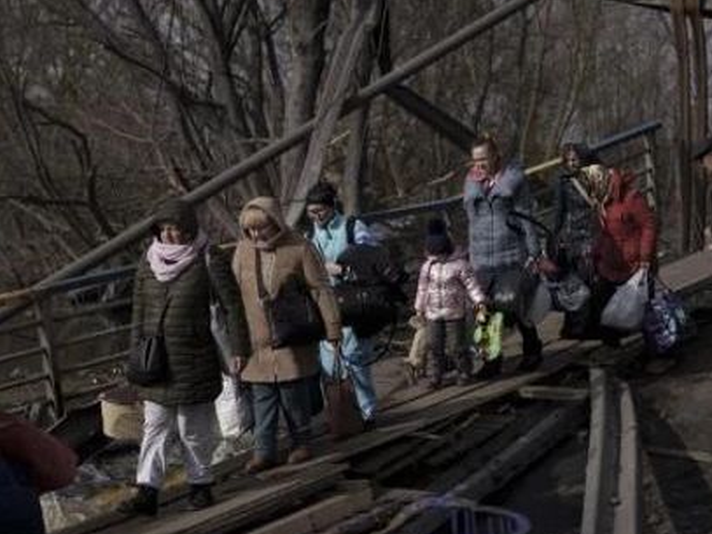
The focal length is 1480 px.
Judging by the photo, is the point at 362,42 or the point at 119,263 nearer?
the point at 362,42

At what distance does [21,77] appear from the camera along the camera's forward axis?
21132 millimetres

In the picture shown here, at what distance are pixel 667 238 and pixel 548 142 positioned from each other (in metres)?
7.20

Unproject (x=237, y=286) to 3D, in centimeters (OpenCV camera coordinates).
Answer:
(-63, 10, 786)

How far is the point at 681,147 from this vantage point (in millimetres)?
12184

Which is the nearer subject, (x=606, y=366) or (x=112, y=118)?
(x=606, y=366)

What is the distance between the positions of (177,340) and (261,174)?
326 inches

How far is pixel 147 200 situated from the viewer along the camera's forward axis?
20.8m

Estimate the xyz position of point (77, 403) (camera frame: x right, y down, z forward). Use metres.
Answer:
(-2.19, 1.08, 11.81)

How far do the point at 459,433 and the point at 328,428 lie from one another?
0.82 metres

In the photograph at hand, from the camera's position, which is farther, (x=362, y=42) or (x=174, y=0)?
(x=174, y=0)

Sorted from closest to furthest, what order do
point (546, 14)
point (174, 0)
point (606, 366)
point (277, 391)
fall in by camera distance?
point (277, 391) → point (606, 366) → point (174, 0) → point (546, 14)

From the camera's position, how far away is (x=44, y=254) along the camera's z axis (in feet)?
77.5

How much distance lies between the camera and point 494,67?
24098mm

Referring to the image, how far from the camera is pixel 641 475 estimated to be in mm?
7565

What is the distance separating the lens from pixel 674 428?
913cm

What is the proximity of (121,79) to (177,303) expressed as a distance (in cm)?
1377

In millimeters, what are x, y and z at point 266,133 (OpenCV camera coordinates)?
(-1076, -1608, 18020)

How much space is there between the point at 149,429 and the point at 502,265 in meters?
3.00

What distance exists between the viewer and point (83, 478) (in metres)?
10.9

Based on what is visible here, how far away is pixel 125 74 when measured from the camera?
20626 millimetres

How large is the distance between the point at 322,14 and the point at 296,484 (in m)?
8.70

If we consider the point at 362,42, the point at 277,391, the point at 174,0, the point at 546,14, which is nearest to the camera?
the point at 277,391
